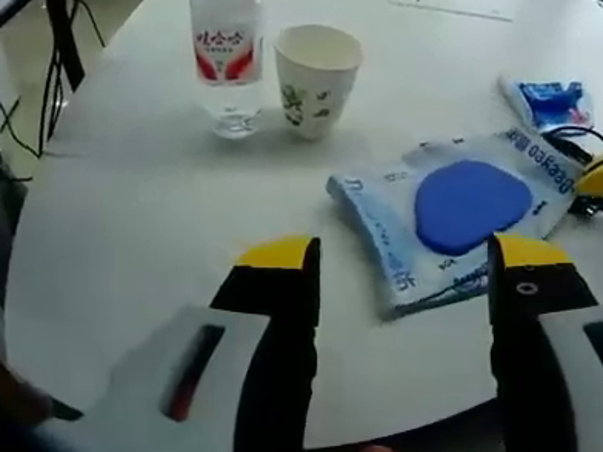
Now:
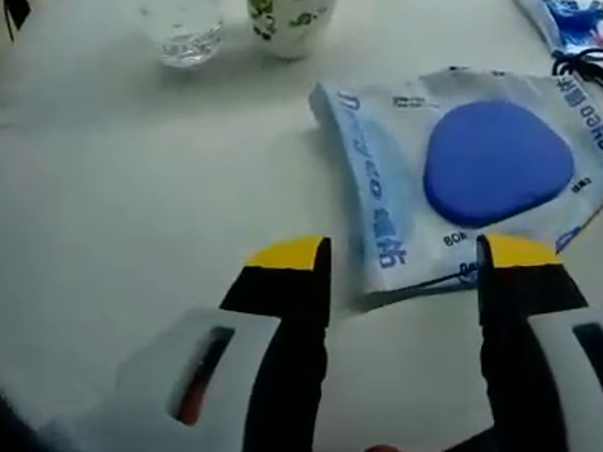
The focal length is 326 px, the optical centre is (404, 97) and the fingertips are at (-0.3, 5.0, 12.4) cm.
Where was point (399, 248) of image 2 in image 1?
[408, 276]
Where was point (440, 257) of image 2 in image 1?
[439, 278]
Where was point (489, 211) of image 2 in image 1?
[467, 241]
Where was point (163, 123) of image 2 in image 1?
[212, 180]
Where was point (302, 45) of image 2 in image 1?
[321, 129]
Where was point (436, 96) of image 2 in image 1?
[420, 165]
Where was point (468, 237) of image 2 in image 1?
[456, 261]
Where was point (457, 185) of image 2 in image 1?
[441, 225]
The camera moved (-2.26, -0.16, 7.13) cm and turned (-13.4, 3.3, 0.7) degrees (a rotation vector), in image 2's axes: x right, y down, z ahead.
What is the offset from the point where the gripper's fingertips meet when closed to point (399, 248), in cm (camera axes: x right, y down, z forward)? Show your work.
Same point in image 1: (408, 276)
Lens distortion: too large to triangulate
Estimated depth: about 13.4 cm
Right of the camera: about -0.2 cm
Down from the camera: about 6.7 cm
Offset = (right, down, depth) - fingertips = (-0.2, 6.7, 13.4) - (-0.3, 5.0, 12.4) = (0.1, 1.7, 1.0) cm
Between the fingers? maybe
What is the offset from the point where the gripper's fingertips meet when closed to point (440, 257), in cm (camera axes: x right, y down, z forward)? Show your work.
Same point in image 1: (439, 278)
Lens distortion: too large to triangulate
Estimated depth: about 13.8 cm
Right of the camera: about 1.7 cm
Down from the camera: about 7.4 cm
Offset = (right, down, depth) - fingertips = (1.7, 7.4, 13.8) - (-0.3, 5.0, 12.4) = (2.0, 2.4, 1.4) cm
Between the fingers? no
